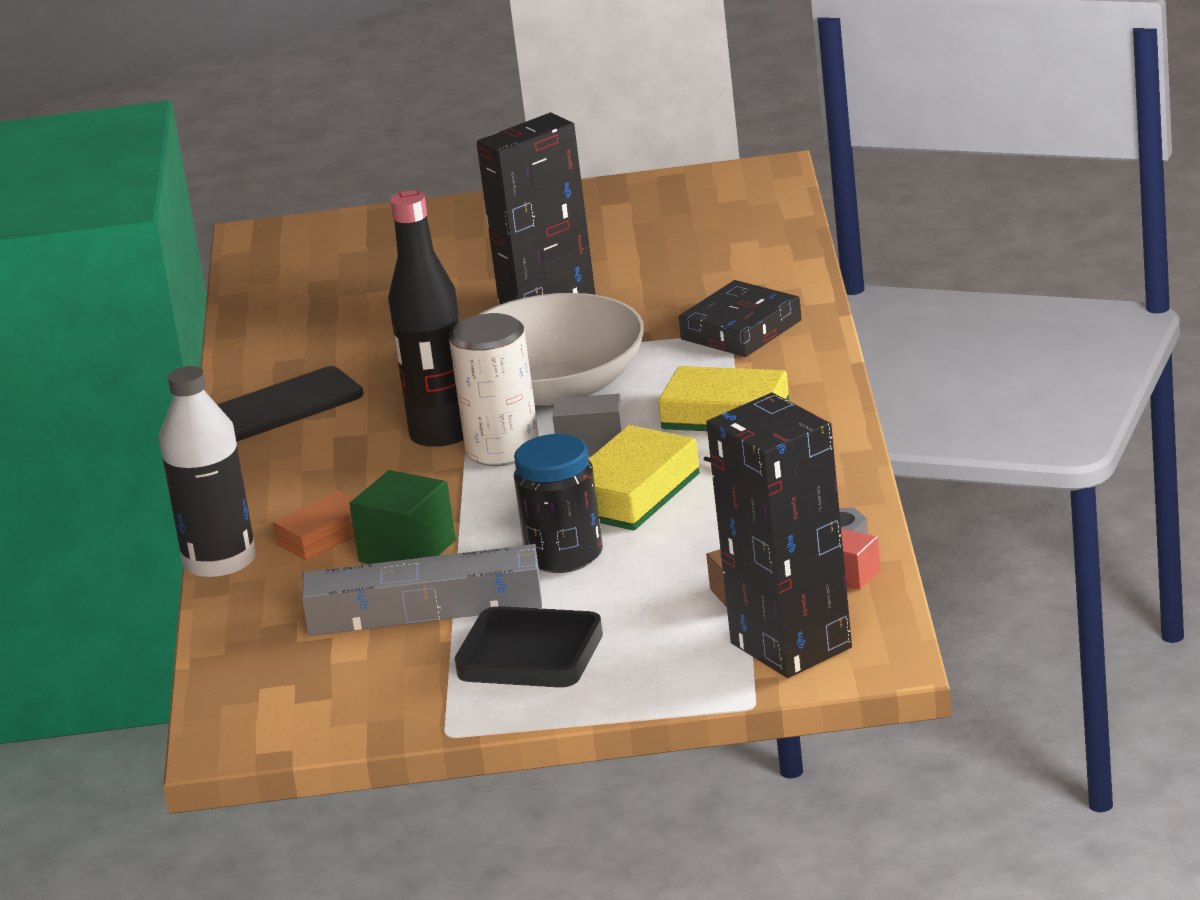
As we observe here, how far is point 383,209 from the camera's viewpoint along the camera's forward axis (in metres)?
3.811

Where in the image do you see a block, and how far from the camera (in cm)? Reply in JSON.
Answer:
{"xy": [589, 419], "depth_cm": 327.4}

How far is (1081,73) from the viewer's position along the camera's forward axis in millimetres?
4344

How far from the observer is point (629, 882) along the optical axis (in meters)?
4.337

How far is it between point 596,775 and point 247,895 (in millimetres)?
453

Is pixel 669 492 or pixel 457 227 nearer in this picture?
pixel 669 492

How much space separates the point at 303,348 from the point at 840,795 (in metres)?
1.177

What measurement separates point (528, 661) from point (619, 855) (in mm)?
1430

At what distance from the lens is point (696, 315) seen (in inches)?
136.08

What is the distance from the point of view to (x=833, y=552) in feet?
9.562

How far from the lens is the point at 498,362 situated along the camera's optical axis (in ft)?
10.641

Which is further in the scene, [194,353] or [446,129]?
[446,129]

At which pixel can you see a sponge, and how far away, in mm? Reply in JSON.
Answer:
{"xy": [714, 393], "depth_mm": 3305}

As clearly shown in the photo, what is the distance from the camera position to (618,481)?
317.3 cm

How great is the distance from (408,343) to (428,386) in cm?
4.4

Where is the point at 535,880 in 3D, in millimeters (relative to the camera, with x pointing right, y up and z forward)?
(-75, -502, 4362)

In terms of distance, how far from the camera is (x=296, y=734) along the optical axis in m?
2.944

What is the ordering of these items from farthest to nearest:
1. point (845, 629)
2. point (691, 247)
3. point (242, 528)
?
point (691, 247), point (242, 528), point (845, 629)

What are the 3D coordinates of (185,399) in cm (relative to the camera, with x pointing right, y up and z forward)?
(-34.6, 4.2, 312.1)
